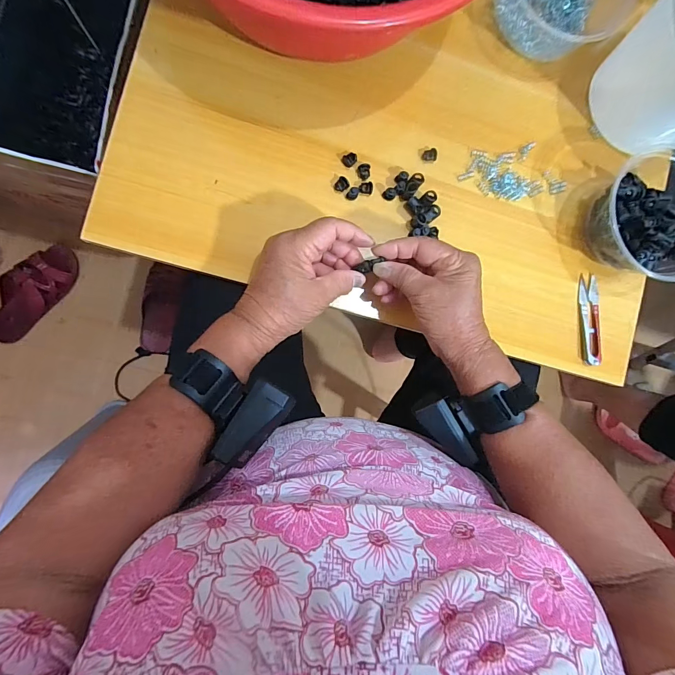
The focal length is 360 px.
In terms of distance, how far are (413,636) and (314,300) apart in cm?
23.0

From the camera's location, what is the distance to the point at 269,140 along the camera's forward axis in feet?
1.197

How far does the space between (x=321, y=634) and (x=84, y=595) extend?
14.6 centimetres

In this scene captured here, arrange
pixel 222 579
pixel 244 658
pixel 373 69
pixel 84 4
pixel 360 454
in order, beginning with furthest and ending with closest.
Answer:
1. pixel 84 4
2. pixel 373 69
3. pixel 360 454
4. pixel 222 579
5. pixel 244 658

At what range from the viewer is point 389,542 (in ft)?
0.681

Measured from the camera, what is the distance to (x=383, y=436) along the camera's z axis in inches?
13.29

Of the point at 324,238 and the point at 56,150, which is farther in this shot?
the point at 56,150

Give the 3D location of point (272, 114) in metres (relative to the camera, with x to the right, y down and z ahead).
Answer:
(-0.065, -0.225, 0.364)

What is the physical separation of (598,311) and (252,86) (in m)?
0.446

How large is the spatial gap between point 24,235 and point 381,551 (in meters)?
0.986

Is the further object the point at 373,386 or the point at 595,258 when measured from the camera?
the point at 373,386

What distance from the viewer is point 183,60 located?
34.9cm

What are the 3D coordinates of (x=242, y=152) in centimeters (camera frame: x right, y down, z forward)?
(-9.5, -18.4, 35.9)

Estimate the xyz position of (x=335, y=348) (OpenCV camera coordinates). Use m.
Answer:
(-0.005, 0.027, 0.864)

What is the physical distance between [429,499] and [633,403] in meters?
0.880

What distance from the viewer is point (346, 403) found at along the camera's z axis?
87.5 centimetres

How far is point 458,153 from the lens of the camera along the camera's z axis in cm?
39.1

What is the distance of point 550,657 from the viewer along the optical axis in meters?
0.163

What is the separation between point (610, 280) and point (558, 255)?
0.233 ft

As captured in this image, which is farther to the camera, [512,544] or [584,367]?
[584,367]

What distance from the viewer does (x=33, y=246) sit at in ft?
2.627

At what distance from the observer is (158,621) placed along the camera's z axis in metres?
0.164

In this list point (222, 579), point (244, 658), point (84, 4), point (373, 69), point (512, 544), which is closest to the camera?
point (244, 658)
